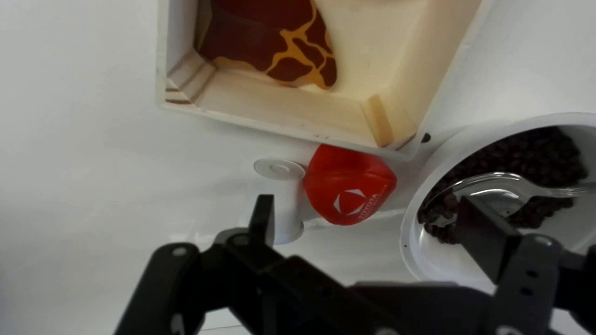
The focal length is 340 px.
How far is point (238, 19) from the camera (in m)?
0.189
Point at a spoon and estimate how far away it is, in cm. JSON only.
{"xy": [516, 186], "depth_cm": 24.2}
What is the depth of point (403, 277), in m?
0.330
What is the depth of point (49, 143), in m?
0.237
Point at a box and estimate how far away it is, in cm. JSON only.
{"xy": [281, 99], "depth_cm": 19.8}
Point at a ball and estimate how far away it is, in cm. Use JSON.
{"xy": [348, 186], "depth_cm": 21.1}
